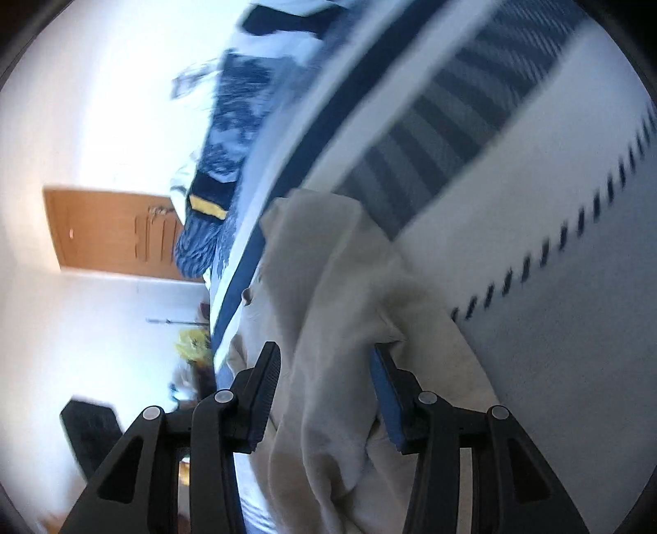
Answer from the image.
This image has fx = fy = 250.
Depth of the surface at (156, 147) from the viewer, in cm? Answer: 123.8 centimetres
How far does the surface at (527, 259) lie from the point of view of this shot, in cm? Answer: 10.1 centimetres
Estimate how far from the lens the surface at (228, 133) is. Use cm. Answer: 59.4 centimetres
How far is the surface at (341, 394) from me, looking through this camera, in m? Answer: 0.145 metres
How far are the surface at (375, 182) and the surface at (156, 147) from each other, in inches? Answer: 69.9 inches
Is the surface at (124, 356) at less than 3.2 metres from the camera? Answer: yep
